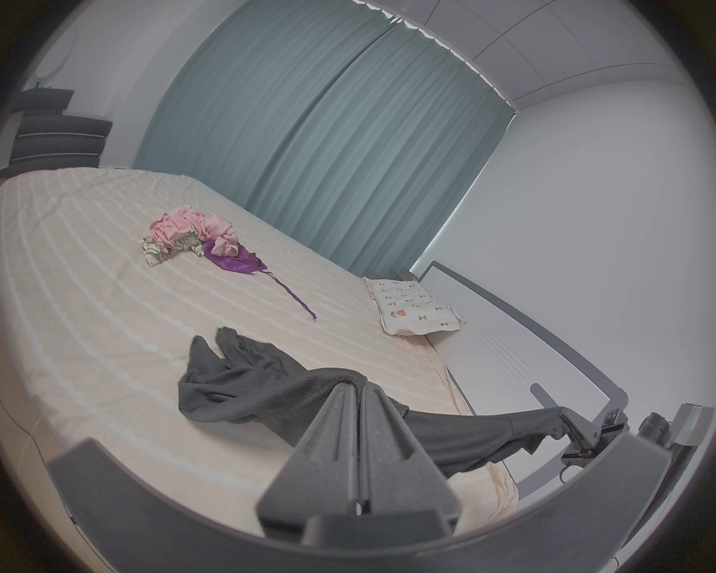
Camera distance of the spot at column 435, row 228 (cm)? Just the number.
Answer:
175.0
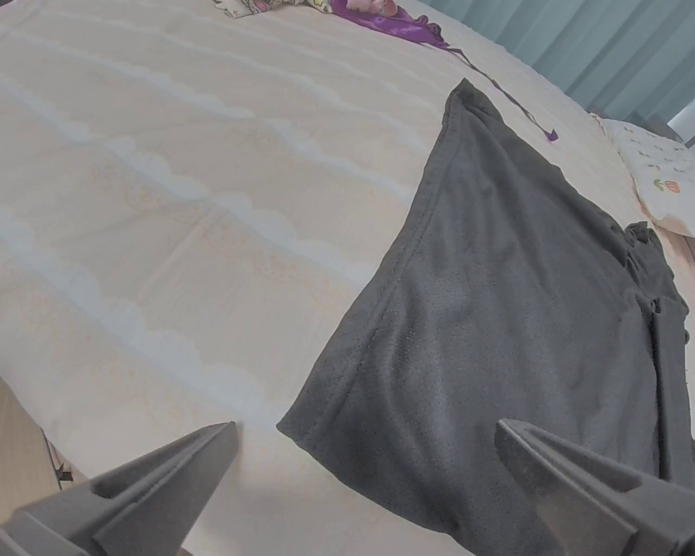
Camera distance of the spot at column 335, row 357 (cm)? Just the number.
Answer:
11.8
